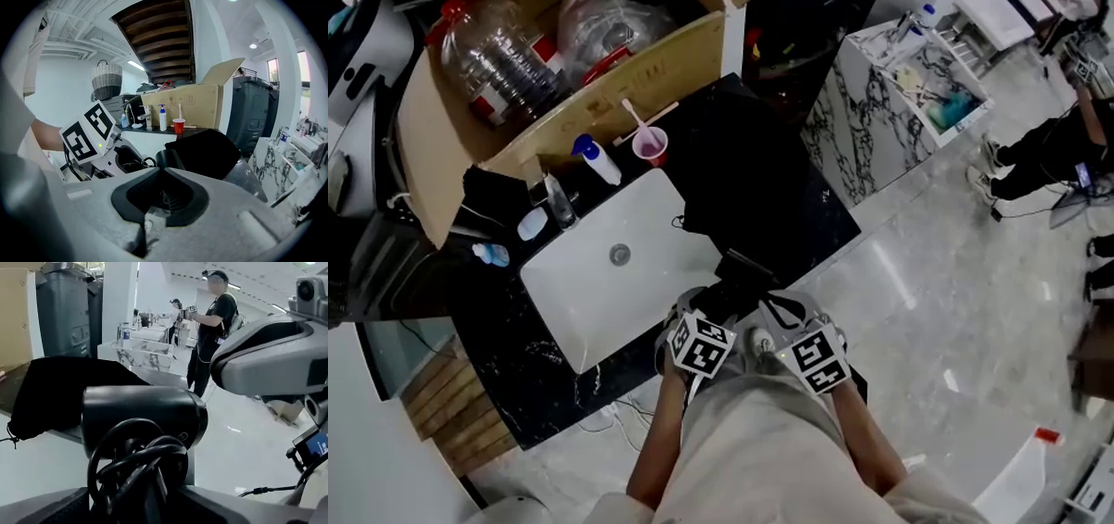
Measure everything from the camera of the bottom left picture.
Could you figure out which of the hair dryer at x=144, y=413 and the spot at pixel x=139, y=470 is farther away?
The hair dryer at x=144, y=413.
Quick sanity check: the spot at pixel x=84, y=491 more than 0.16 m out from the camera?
Nope.
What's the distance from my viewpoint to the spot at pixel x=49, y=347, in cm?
72.7 cm.
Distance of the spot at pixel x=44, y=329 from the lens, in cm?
67.2 cm.
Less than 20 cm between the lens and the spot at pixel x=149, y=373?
Nope.
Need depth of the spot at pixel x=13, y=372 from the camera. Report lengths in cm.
25.7 cm.
